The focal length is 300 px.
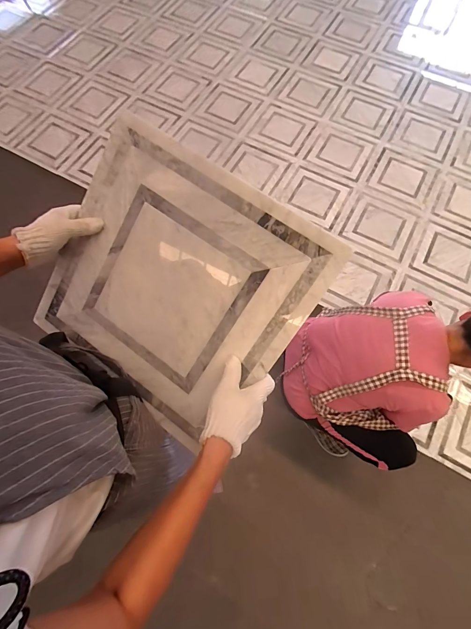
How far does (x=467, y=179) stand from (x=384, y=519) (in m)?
1.92

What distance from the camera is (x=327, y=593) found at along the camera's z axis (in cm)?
112.7

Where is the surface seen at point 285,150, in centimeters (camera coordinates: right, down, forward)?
(31.8, -104.3, 189.4)

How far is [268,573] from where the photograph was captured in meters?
1.18

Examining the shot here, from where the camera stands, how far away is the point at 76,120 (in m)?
2.07

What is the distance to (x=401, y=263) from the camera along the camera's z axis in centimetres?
157.1

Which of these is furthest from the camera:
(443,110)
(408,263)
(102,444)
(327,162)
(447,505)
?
(443,110)

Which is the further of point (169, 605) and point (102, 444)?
point (169, 605)

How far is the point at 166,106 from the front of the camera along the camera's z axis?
7.110 ft

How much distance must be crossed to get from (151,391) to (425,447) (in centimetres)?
129.9

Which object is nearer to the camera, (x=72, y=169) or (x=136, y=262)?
(x=136, y=262)

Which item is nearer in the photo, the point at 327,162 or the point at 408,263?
the point at 408,263

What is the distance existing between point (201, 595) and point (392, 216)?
2007 millimetres

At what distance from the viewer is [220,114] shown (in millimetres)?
2012

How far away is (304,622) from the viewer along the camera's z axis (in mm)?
1107

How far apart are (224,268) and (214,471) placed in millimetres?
270

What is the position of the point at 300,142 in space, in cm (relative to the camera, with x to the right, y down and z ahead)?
(42.4, -111.4, 193.0)

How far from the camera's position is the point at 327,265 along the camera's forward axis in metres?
0.40

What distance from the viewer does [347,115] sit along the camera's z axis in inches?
79.97

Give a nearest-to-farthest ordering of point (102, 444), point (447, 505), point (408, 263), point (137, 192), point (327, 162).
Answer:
point (102, 444), point (137, 192), point (447, 505), point (408, 263), point (327, 162)

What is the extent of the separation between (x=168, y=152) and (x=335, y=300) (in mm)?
1234

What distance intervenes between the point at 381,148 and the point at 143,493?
7.457 ft

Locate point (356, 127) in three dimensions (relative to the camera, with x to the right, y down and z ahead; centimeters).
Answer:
(81.2, -124.9, 198.6)
